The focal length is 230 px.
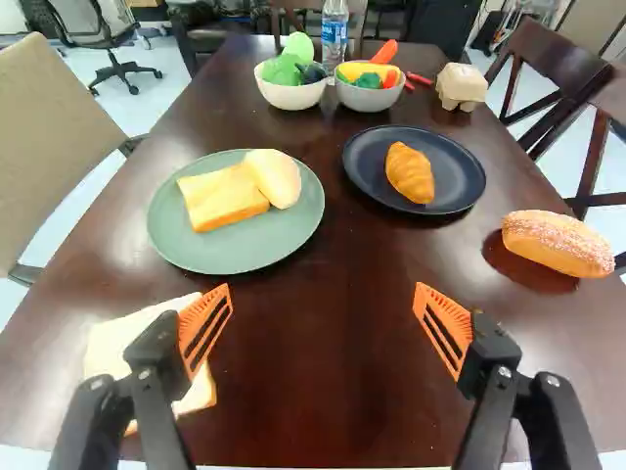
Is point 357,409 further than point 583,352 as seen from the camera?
No

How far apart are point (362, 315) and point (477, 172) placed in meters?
0.352

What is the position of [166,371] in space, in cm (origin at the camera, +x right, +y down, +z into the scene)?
(-7.4, 6.0, 11.0)

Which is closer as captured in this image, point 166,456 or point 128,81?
point 166,456

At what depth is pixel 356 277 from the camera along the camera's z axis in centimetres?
30.7

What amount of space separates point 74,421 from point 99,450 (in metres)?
0.016

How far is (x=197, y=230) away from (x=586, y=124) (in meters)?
3.538

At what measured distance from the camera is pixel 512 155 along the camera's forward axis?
48.5 cm

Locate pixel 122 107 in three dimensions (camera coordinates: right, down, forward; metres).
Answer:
(-1.757, -1.218, 2.009)

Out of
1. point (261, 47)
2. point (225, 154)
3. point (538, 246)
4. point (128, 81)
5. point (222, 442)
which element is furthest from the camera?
point (128, 81)

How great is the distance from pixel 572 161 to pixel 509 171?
2.186 meters

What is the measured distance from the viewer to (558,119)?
0.558 metres

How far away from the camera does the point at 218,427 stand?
21.2 centimetres

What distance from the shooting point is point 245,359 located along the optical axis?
0.805ft

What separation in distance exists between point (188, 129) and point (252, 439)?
54.2 centimetres

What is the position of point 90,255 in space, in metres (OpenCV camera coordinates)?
(-0.309, 0.013, 0.305)

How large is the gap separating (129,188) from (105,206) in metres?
0.045

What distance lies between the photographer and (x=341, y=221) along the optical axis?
362mm

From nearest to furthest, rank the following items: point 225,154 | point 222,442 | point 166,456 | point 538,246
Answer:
point 166,456 < point 222,442 < point 538,246 < point 225,154

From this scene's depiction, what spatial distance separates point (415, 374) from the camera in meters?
0.244

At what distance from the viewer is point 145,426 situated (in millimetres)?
84

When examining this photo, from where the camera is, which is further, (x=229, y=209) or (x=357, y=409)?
(x=229, y=209)

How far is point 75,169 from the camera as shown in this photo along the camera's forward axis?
555 millimetres
